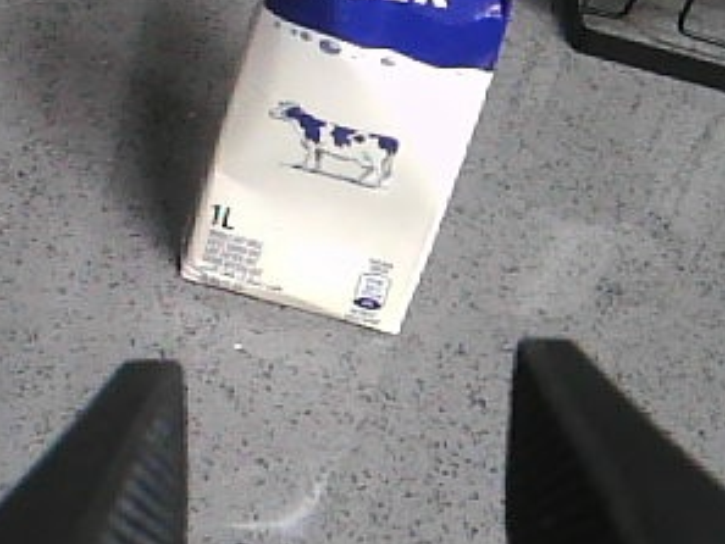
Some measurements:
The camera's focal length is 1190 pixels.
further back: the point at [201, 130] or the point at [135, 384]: point at [201, 130]
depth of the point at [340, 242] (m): 0.37
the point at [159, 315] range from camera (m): 0.37
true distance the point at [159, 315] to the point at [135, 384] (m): 0.26
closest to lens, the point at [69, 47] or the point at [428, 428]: point at [428, 428]
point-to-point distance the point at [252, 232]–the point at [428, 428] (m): 0.08
